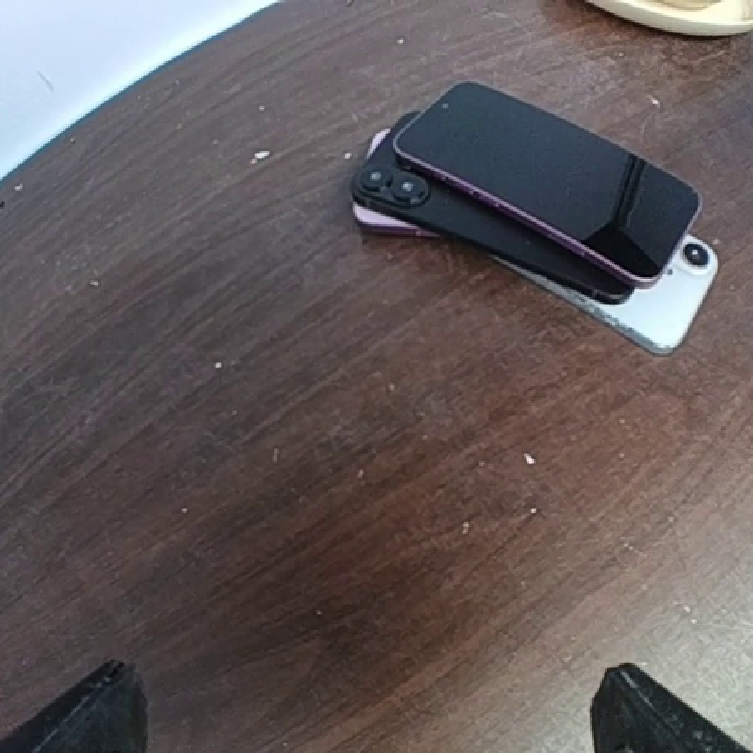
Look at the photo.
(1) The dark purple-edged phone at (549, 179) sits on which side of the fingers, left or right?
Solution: Right.
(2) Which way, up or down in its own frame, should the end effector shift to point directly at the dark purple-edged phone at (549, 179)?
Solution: Up.
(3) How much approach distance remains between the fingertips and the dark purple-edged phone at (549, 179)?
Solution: About 200 millimetres.
